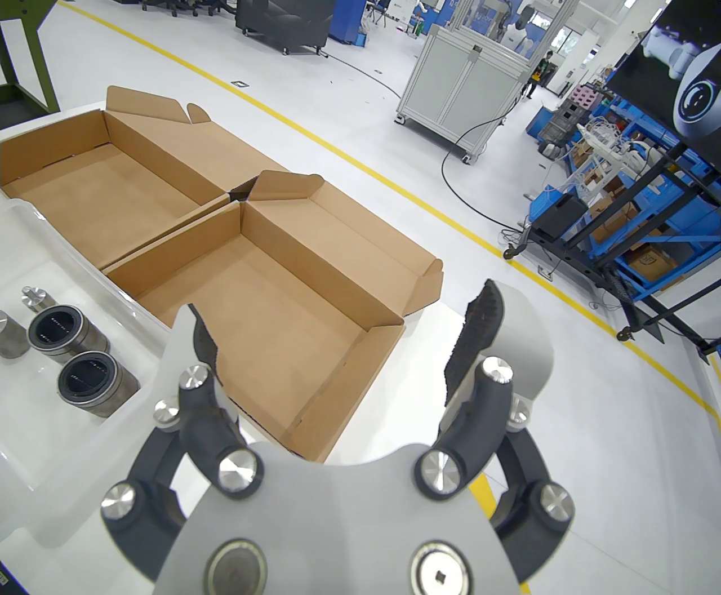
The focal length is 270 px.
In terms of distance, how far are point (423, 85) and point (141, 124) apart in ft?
9.361

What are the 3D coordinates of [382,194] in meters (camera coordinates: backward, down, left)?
(-1.850, -0.639, -0.201)

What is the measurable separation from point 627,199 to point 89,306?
103.28 inches

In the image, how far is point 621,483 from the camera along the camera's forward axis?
1145mm

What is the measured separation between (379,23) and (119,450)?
30.641 feet

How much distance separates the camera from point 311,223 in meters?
0.503

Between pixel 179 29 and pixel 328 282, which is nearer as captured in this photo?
pixel 328 282

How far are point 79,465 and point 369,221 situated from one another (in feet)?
1.919

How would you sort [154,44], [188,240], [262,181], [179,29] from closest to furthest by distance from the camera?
[188,240] → [262,181] → [154,44] → [179,29]

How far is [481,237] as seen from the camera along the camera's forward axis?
1.970m

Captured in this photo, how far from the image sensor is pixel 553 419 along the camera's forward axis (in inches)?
48.73

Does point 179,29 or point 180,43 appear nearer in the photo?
point 180,43

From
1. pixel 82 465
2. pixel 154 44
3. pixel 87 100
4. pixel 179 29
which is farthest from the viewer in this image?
pixel 179 29

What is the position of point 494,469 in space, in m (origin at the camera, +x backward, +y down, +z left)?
(-1.003, 0.701, -0.550)

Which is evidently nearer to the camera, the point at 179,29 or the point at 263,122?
the point at 263,122

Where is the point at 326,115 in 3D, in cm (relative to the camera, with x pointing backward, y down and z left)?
(-233.5, -151.6, 22.9)

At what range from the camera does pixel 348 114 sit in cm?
253.0

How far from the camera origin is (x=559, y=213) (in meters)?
1.793

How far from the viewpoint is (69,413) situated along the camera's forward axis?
0.275 metres

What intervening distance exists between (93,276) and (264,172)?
27.5 cm

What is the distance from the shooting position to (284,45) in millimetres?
3034

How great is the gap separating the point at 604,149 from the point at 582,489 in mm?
2259

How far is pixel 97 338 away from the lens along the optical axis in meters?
0.291
